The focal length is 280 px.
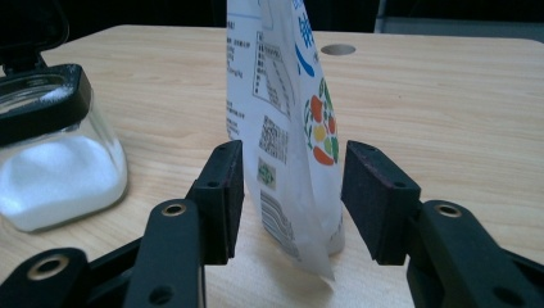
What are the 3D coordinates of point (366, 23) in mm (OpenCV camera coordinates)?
(547, -752, 1603)

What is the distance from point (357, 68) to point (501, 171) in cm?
19.9

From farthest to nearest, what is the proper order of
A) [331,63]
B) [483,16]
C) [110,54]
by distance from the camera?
[483,16], [110,54], [331,63]

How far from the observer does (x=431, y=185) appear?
0.603ft

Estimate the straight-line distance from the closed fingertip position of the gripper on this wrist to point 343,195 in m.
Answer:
0.02

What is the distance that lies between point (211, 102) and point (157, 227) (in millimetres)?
258

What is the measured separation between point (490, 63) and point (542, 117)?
119 mm

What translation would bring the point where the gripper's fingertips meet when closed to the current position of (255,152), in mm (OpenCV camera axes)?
(-15, -7, 1)

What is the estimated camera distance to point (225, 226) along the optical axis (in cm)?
7.4

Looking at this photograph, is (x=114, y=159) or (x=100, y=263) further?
(x=114, y=159)

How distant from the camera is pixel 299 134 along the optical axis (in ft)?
0.28

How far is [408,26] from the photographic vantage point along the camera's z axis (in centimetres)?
139.7

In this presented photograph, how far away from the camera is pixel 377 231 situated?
7.7 centimetres

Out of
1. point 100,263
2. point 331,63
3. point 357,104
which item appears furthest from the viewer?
point 331,63

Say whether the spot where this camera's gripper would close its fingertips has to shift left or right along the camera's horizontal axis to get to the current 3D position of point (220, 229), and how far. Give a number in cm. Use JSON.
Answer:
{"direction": "left", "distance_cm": 2.2}

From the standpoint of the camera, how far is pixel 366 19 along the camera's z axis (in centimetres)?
158.8

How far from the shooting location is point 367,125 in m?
0.24

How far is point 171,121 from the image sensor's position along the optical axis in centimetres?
28.1

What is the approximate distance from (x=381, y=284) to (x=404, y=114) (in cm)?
16.8

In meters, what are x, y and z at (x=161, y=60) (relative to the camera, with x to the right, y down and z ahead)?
(-0.171, -0.144, 0.430)

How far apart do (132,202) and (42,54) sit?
514mm

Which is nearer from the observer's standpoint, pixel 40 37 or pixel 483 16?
pixel 40 37

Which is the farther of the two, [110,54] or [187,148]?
[110,54]

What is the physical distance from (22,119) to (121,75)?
292 mm

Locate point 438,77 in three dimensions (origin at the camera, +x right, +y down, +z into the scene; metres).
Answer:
(0.183, -0.084, 0.304)

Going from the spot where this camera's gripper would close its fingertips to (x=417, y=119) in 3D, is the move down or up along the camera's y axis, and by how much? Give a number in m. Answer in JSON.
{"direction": "up", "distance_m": 0.036}

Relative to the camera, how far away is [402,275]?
0.14 m
